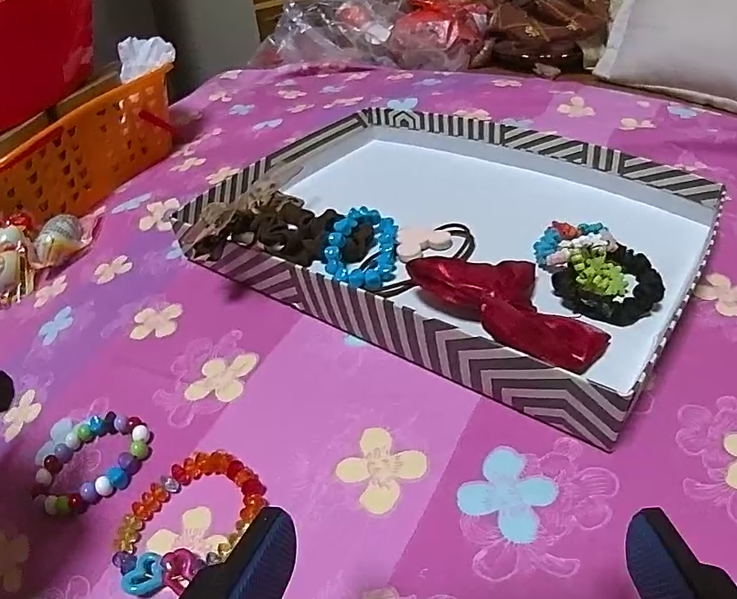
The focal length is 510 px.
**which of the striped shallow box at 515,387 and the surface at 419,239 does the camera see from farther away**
the surface at 419,239

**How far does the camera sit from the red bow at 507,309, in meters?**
about 0.208 meters

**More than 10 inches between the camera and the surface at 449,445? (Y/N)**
N

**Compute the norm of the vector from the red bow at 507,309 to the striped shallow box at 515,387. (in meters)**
about 0.033 meters

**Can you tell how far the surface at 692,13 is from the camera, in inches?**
about 26.3 inches

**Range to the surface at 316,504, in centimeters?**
about 19.3 centimeters

